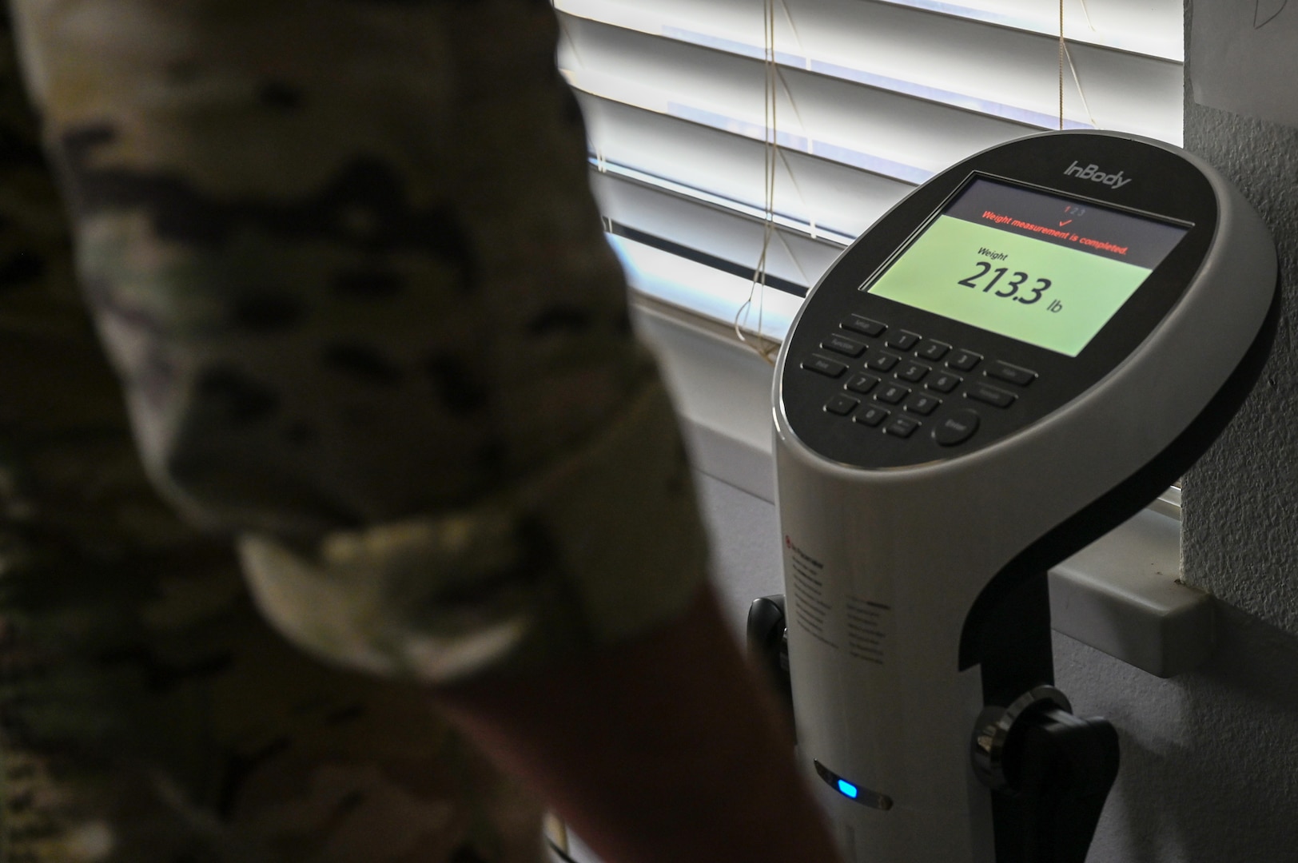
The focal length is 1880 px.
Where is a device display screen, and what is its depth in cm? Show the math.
Position in the image: (1027, 264)
Edge pixels: (861, 287), (1175, 245)
Apparent size = sqrt((1175 - 861)^2 + (287 - 245)^2) = 317 px
True size ≈ 17.2 cm
Distance = focal length * true size / apparent size = 1880 * 17.2 / 317 = 102.0 cm
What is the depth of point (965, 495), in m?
0.948
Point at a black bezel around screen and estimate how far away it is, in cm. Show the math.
Position in the image: (1057, 371)
Edge pixels: (788, 414), (1201, 172)
Apparent size = sqrt((1201 - 788)^2 + (414 - 172)^2) = 479 px
True size ≈ 25.7 cm
Distance = focal length * true size / apparent size = 1880 * 25.7 / 479 = 100.9 cm
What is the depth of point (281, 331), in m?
0.602
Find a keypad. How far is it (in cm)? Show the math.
Position in the image: (906, 369)
Edge pixels: (802, 361), (1015, 400)
Apparent size = sqrt((1015 - 802)^2 + (400 - 361)^2) = 217 px
True size ≈ 11.6 cm
Distance = focal length * true size / apparent size = 1880 * 11.6 / 217 = 100.5 cm
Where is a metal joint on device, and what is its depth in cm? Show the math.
Position in the image: (1002, 729)
Edge pixels: (973, 771), (1044, 686)
Apparent size = sqrt((1044 - 973)^2 + (771 - 686)^2) = 111 px
True size ≈ 6.0 cm
Distance = focal length * true size / apparent size = 1880 * 6.0 / 111 = 101.6 cm
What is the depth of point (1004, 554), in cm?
95.5
